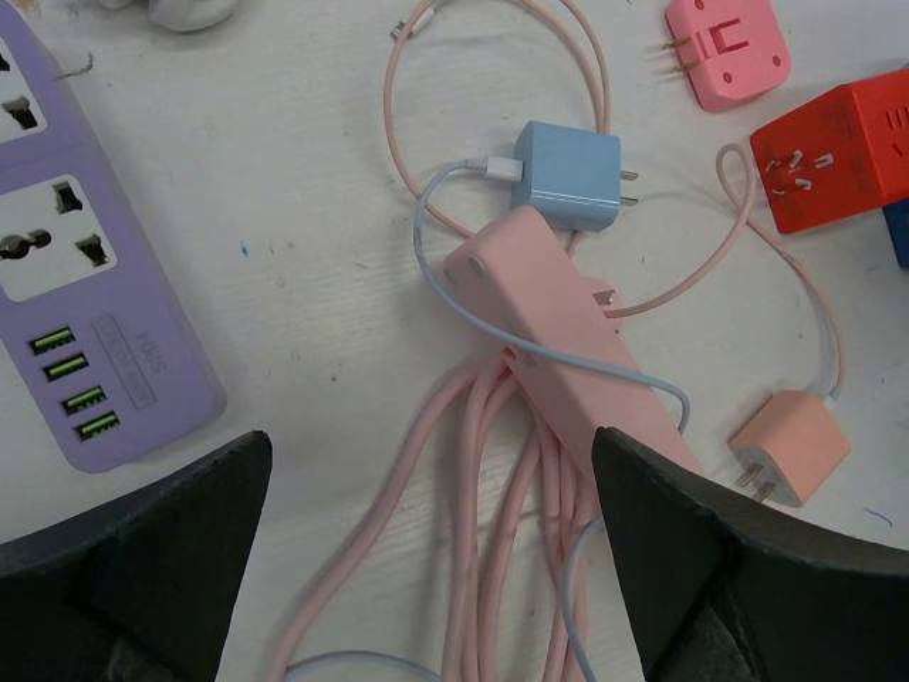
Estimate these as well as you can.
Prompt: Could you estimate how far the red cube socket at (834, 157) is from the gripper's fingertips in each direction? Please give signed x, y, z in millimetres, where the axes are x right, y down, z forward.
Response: (185, -114, 113)

